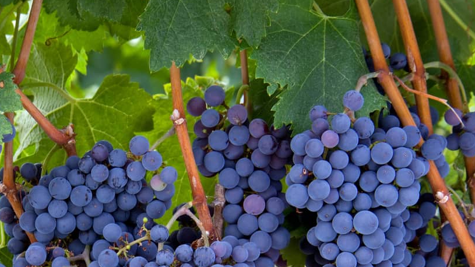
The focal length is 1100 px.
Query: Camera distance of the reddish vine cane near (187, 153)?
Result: Roughly 628 mm.
